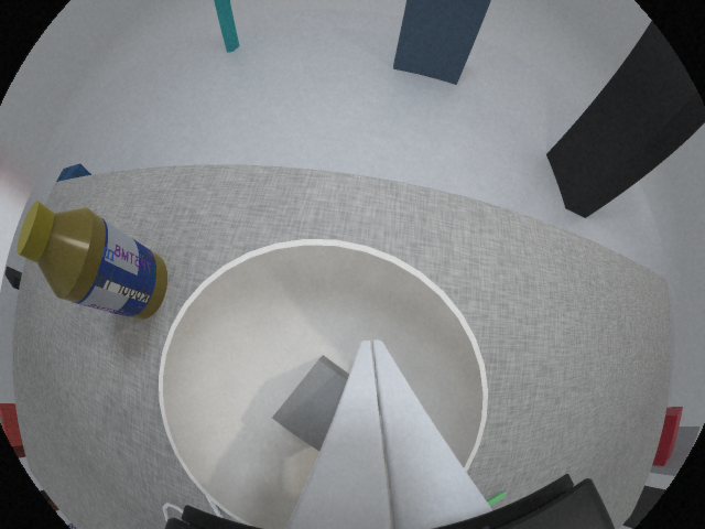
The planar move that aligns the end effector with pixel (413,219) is four centimetres to the right and five centimetres up.
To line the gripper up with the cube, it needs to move three centimetres to the left.
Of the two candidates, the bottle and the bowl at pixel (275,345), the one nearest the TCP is the bowl.
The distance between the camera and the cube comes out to ten centimetres.
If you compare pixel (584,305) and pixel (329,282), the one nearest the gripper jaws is pixel (329,282).
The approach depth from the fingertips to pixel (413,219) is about eight centimetres.
